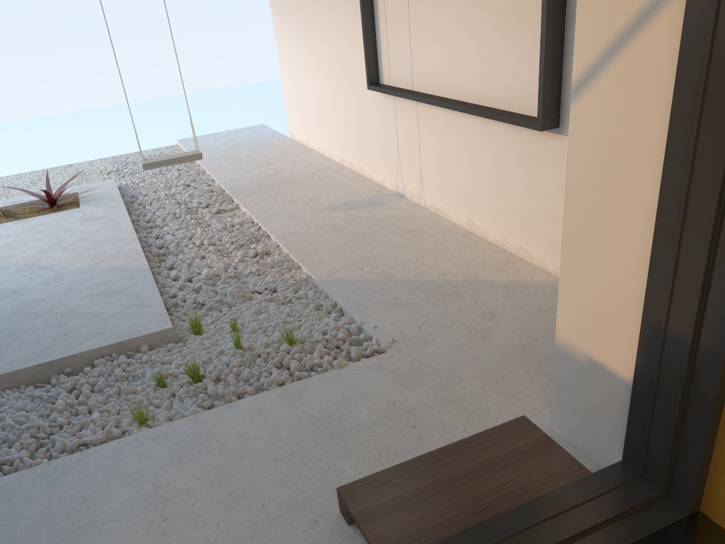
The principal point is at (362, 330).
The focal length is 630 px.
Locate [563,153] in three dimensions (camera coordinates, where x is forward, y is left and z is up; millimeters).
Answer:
(2968, -956, 844)

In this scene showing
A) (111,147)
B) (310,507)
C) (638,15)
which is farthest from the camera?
(111,147)

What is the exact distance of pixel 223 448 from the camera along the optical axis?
2.31m

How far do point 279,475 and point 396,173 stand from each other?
309 centimetres

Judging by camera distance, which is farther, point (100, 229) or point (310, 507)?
point (100, 229)

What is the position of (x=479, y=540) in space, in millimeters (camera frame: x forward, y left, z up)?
(1654, -310, -553)

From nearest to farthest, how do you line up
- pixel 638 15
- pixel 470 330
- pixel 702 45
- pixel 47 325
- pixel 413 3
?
1. pixel 702 45
2. pixel 638 15
3. pixel 470 330
4. pixel 47 325
5. pixel 413 3

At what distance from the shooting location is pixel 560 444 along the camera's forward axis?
2.15m

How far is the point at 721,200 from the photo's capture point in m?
1.31

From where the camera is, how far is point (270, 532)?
1933 mm

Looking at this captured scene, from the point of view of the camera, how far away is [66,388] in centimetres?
277

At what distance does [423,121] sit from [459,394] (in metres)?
2.32

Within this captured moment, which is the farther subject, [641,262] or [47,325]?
[47,325]

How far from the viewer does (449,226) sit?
4068 mm

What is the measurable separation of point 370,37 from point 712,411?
368 cm

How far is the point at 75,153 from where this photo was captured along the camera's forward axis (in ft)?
35.4

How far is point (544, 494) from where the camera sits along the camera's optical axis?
1825 mm

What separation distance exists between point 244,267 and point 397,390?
1.71 metres

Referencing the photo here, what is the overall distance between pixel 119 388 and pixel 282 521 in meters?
1.18

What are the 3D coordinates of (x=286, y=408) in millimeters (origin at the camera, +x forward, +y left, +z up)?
(2490, 303, -308)

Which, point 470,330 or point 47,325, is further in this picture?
point 47,325

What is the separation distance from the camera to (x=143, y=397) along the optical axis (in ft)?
8.89

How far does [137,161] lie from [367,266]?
421 centimetres
